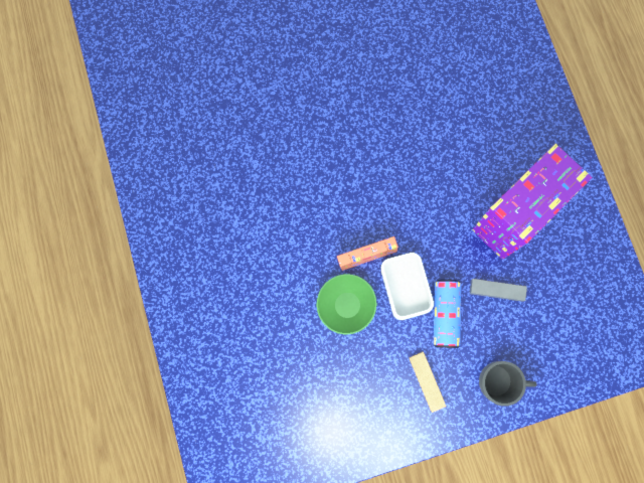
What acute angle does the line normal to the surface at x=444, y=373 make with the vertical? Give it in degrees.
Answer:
0
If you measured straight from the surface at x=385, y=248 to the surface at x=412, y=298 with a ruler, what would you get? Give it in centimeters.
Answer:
12.5
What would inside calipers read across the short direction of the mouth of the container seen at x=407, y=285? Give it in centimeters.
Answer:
7.2
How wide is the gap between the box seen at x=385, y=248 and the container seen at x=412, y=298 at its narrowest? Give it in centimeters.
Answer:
1.5
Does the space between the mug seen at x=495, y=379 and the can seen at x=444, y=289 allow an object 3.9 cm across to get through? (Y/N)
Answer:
Y
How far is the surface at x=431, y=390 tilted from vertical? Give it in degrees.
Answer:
89
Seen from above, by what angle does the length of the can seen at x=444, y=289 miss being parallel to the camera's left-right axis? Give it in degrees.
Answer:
87
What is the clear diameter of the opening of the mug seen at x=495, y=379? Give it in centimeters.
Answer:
7.2
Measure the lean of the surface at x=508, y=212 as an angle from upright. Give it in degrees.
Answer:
89
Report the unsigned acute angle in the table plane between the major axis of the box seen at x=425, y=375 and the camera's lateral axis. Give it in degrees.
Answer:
68
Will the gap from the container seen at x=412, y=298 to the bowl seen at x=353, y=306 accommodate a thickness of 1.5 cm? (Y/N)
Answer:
Y
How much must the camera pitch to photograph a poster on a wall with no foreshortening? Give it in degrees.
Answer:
79
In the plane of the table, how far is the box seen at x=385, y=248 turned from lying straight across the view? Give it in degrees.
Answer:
18
